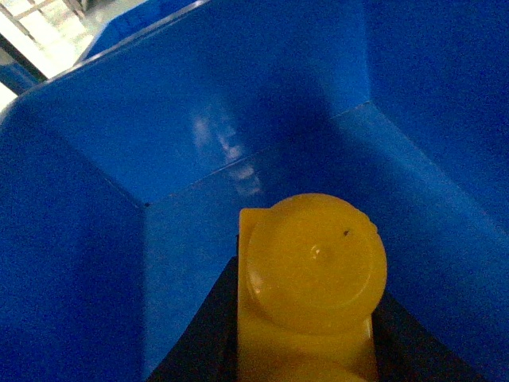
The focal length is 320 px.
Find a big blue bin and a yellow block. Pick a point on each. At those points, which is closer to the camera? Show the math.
Big blue bin: at (239, 105), depth ≈ 33.7 cm
Yellow block: at (313, 264), depth ≈ 6.5 cm
Comparison: 6.5 < 33.7
Answer: yellow block
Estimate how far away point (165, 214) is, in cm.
38.0
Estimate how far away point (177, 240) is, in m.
0.35
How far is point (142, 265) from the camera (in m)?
0.34
